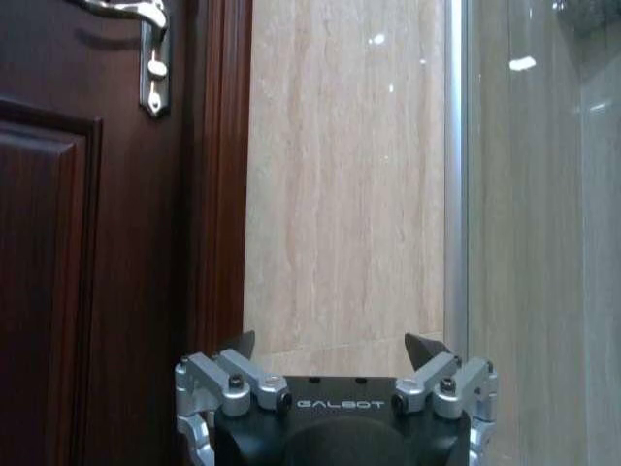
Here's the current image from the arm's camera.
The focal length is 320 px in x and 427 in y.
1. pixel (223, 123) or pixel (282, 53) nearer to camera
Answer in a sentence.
Of the two, pixel (223, 123) and pixel (282, 53), the one nearest the camera is pixel (223, 123).
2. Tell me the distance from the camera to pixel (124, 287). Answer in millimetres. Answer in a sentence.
From the lens, pixel (124, 287) is about 492 mm away.
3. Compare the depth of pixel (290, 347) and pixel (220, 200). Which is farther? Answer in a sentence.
Depth comparison of pixel (290, 347) and pixel (220, 200): the farther is pixel (290, 347).
